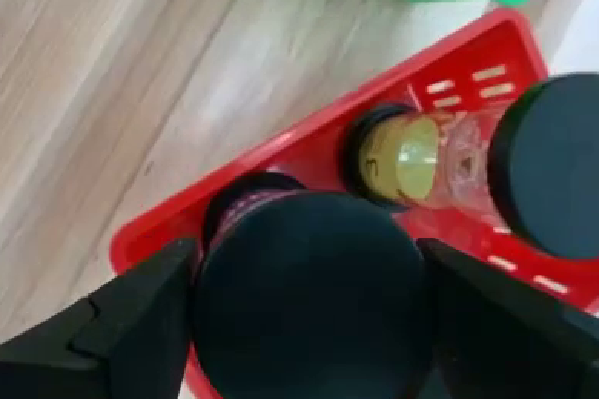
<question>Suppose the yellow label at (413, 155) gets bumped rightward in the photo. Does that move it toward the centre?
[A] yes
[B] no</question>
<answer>B</answer>
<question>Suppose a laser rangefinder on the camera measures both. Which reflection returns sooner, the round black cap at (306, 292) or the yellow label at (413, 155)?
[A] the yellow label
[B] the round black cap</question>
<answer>B</answer>
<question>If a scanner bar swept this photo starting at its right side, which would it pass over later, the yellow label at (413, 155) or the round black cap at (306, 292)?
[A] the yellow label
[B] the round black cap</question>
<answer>B</answer>
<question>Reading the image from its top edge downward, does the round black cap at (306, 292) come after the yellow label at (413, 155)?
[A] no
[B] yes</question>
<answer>B</answer>
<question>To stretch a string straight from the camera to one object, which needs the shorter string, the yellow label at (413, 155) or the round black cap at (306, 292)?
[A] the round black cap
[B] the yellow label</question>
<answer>A</answer>
